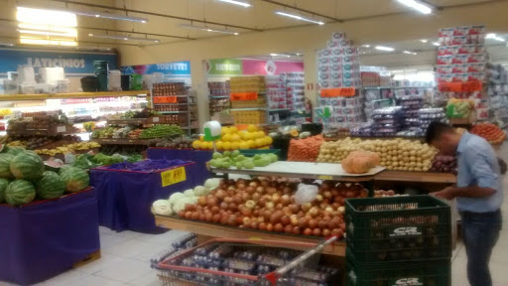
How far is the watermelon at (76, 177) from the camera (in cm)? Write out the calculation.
Edge pixels: (60, 175), (89, 176)
Physical size ≈ 33.0 cm
Apparent size = √((89 − 60)² + (176 − 175)²) = 29 px
Focal length ≈ 450 px
Distance = focal length × physical size / apparent size = 450 × 33.0 / 29 = 512.1 cm
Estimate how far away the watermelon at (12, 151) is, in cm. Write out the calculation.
Edge pixels: (2, 149), (23, 151)
Physical size ≈ 25.3 cm
Apparent size = √((23 − 2)² + (151 − 149)²) = 21 px
Distance = focal length × physical size / apparent size = 450 × 25.3 / 21 = 542.1 cm
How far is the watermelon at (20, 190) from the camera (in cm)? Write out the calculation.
Edge pixels: (4, 192), (36, 192)
Physical size ≈ 31.8 cm
Apparent size = 36 − 4 = 32 px
Distance = focal length × physical size / apparent size = 450 × 31.8 / 32 = 447.2 cm
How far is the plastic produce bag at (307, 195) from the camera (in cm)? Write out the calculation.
Edge pixels: (294, 193), (317, 193)
Physical size ≈ 21.0 cm
Apparent size = 317 − 294 = 23 px
Distance = focal length × physical size / apparent size = 450 × 21.0 / 23 = 410.9 cm
